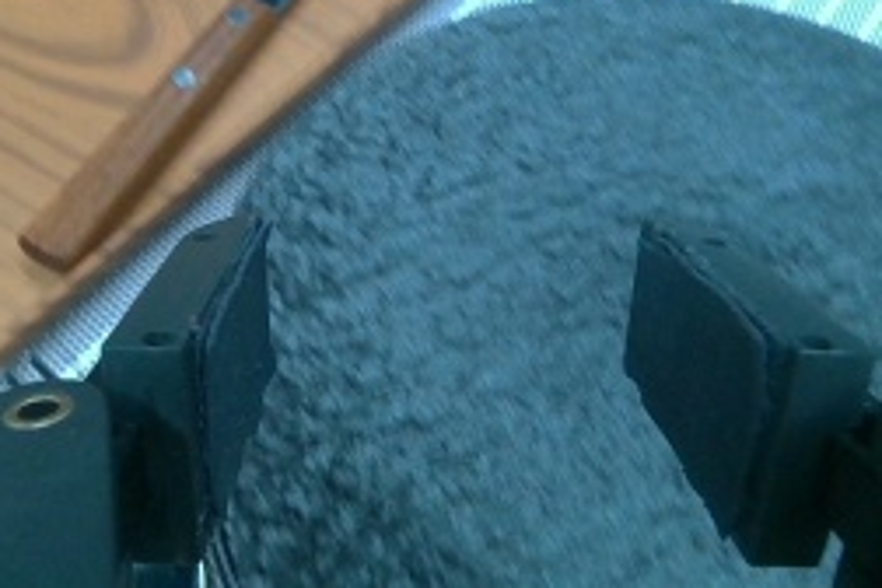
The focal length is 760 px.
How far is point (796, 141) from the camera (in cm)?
19.4
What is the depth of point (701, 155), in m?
0.195
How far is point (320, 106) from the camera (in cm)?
18.9
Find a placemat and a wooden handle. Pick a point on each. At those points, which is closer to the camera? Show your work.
Placemat: at (470, 533), depth ≈ 14.8 cm
Wooden handle: at (96, 197), depth ≈ 18.7 cm
Comparison: 14.8 < 18.7
Answer: placemat
